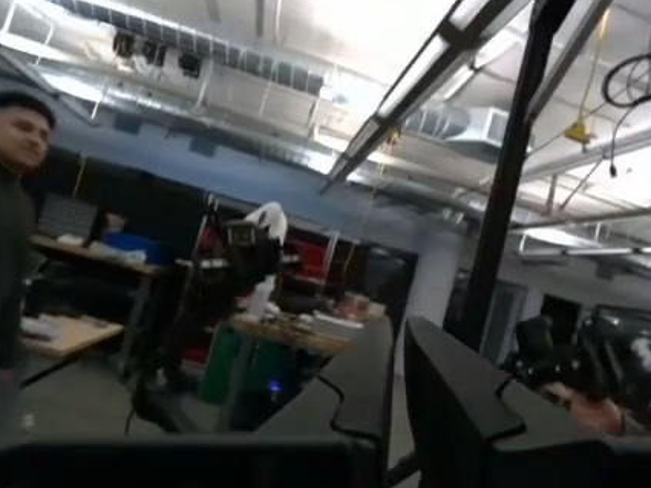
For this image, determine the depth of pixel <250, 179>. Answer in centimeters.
Roughly 483.1 cm
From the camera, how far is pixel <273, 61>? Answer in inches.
Roughly 145.5 in
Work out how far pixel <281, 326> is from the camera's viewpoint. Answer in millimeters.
Roughly 2588 mm
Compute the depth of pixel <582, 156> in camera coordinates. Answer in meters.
Roughly 3.759 m
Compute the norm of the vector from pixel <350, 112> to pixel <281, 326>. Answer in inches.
Roughly 83.9 in
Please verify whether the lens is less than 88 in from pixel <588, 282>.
No
